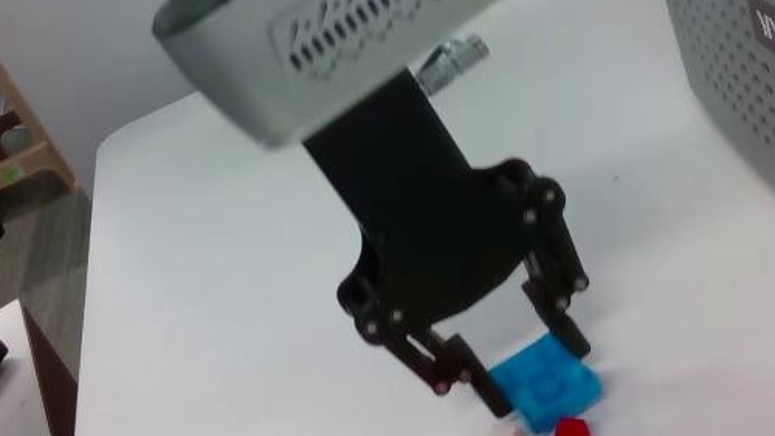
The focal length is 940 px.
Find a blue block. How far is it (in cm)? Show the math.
Location: (547, 384)
Edges: (524, 349), (574, 416)
Size in the image = √((574 - 524)² + (416 - 349)²) = 84 px
Actual size ≈ 3.1 cm
Distance = focal length · actual size / size in the image = 940 · 3.1 / 84 = 34.7 cm
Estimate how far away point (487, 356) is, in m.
0.403
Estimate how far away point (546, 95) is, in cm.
55.3
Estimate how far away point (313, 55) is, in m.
0.254
